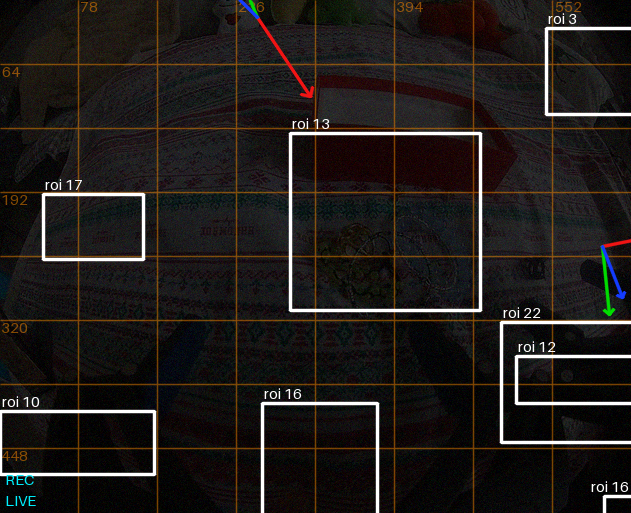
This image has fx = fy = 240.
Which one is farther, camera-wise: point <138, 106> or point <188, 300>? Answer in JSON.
{"result": "point <138, 106>"}
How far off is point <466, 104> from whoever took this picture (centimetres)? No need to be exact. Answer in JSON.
{"result_cm": 18}
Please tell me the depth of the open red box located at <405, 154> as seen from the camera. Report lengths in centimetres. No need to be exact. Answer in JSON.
{"result_cm": 16}
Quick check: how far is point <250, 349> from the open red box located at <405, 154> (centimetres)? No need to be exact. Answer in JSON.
{"result_cm": 17}
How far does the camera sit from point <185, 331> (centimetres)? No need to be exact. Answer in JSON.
{"result_cm": 9}
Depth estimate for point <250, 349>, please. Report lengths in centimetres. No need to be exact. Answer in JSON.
{"result_cm": 13}
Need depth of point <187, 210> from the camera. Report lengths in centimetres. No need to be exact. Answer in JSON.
{"result_cm": 17}
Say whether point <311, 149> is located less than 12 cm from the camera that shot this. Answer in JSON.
{"result": false}
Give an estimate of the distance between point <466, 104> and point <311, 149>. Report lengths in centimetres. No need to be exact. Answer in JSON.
{"result_cm": 18}
